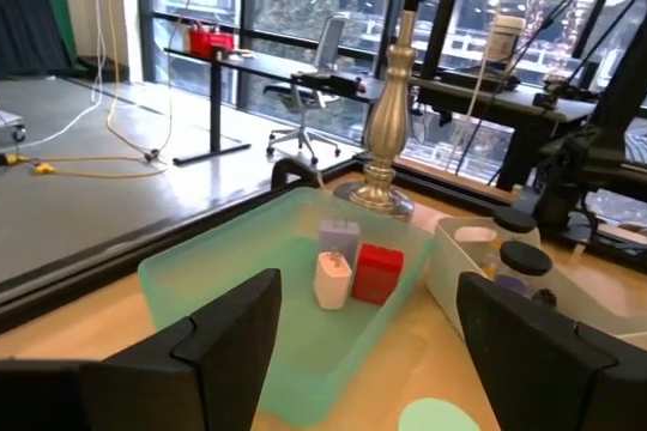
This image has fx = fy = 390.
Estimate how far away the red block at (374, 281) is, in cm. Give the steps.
Actual size ~ 6.0 cm
Opposite edges: (370, 301), (383, 248)
Size in pixels = sqrt((383 - 370)**2 + (301 - 248)**2) = 55 px
Depth = focal length * actual size / size in pixels = 390 * 6.0 / 55 = 42.5 cm
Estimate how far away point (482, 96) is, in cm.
103.8
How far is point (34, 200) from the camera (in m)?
2.088
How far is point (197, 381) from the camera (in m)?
0.057
